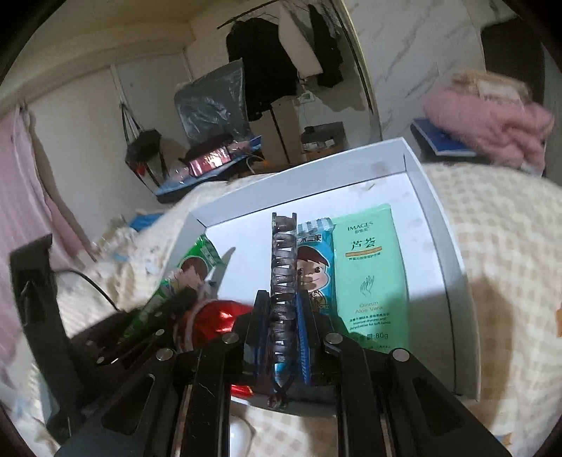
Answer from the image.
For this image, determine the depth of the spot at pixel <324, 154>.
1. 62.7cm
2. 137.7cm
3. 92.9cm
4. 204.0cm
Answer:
2.
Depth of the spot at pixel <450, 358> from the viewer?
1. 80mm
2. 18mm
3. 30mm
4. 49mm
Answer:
1.
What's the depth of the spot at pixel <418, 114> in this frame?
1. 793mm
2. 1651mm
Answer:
1.
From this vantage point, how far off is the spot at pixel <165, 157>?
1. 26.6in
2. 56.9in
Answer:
2.
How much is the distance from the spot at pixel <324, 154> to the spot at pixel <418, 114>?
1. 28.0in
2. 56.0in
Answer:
1.
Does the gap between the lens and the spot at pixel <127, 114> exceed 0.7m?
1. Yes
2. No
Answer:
1.
